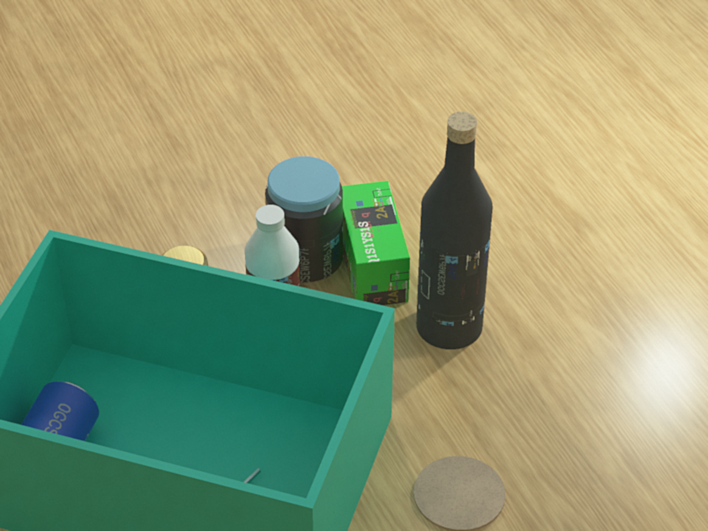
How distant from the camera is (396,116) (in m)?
2.12

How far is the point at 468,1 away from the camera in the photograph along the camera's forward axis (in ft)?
7.54

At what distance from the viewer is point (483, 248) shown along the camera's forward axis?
173.8 cm

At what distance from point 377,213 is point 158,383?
1.052 feet

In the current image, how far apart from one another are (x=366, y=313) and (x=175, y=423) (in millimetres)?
259

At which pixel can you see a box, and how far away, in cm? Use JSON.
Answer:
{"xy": [375, 245], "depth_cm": 184.4}

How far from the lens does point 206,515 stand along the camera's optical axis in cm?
152.6

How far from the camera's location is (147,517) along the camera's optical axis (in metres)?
1.56

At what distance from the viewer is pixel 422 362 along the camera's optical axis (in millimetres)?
1817

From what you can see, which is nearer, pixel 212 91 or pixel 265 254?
pixel 265 254

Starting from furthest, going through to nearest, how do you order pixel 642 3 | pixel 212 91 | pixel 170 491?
pixel 642 3, pixel 212 91, pixel 170 491

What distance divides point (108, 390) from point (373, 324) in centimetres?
32.5

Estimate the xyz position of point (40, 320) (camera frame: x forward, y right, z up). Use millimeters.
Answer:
(1728, -332, -58)

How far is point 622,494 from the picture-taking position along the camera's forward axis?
168.8cm

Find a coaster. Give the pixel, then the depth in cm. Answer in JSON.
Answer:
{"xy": [459, 493], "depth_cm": 168.3}

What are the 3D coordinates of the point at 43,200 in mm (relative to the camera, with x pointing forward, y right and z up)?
(2004, -382, 80)

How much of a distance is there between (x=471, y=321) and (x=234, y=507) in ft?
1.38

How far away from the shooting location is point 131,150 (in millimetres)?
2070

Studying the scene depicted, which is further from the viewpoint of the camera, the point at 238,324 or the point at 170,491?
the point at 238,324
